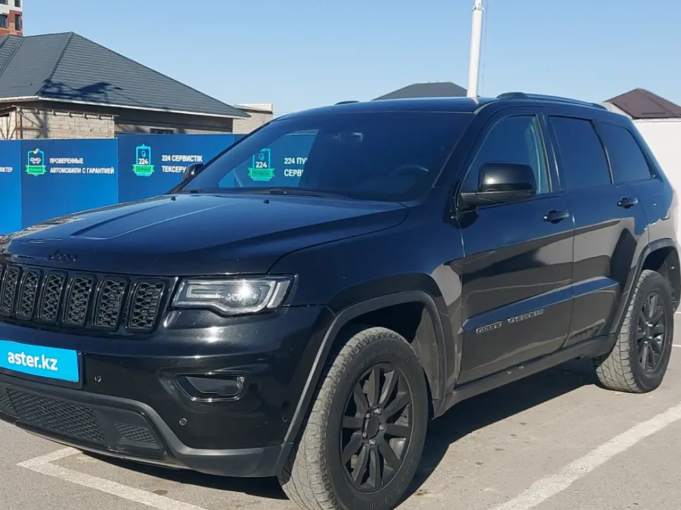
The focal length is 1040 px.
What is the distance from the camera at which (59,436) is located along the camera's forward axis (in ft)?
13.4

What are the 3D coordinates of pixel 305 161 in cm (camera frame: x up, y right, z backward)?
(47, -18, -525)

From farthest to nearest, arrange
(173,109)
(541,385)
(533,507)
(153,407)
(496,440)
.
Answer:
(173,109), (541,385), (496,440), (533,507), (153,407)

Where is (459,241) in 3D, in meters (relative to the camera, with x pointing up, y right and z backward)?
(0.06, 0.53, -4.63)

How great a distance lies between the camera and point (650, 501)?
181 inches

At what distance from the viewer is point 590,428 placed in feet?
19.2

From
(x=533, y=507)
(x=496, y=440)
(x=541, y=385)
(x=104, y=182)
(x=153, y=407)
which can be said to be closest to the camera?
(x=153, y=407)

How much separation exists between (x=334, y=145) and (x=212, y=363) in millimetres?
1936

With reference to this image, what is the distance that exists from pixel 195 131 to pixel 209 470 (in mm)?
38532

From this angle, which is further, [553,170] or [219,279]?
[553,170]

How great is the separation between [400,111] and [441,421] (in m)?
1.80

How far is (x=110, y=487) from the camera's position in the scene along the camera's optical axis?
15.2 ft

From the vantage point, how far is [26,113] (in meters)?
35.4

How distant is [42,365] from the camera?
13.1 feet

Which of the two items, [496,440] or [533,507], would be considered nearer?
[533,507]

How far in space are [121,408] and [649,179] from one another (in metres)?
4.18

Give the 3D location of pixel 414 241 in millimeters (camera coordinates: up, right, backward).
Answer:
(57, 309, -4357)

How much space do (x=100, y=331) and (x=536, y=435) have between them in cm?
276

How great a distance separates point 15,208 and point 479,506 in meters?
17.5

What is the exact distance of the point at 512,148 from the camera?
210 inches

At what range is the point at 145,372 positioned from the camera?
371 cm

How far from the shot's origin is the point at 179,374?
145 inches

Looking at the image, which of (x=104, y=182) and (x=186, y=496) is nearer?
(x=186, y=496)
